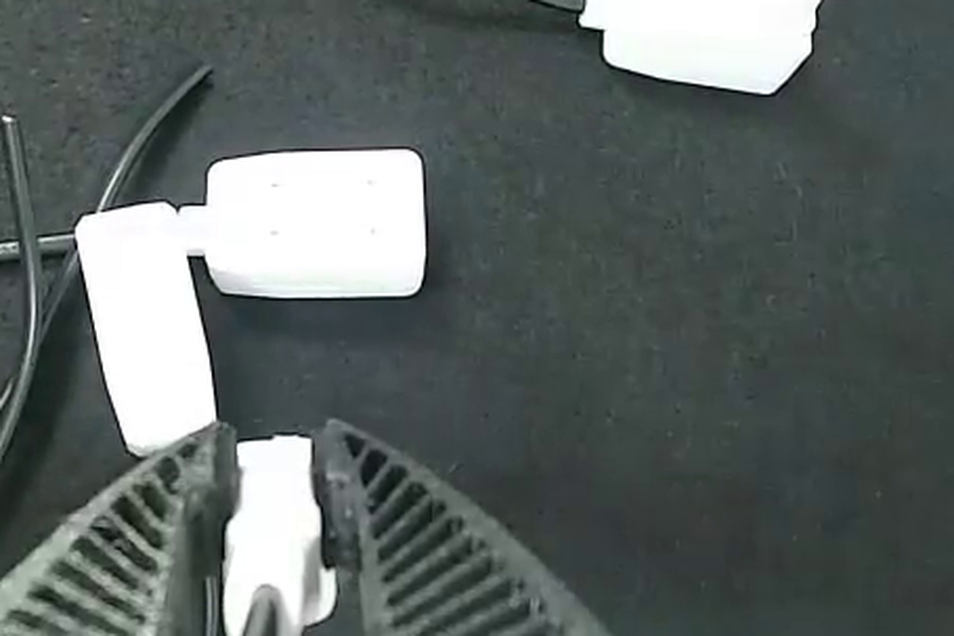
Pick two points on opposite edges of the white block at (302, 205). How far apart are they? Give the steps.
Physical size ≈ 3.3 cm
Opposite edges: (302, 152), (302, 299)
Size in the image = 299 - 152 = 147 px
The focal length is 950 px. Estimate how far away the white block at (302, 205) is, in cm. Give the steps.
Distance from the camera = focal length · physical size / size in the image = 950 · 3.3 / 147 = 21.3 cm
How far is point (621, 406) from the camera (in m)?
0.223
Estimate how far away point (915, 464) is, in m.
0.225
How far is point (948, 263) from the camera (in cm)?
24.4
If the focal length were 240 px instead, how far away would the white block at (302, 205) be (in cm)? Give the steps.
Distance from the camera = focal length · physical size / size in the image = 240 · 3.3 / 147 = 5.4 cm
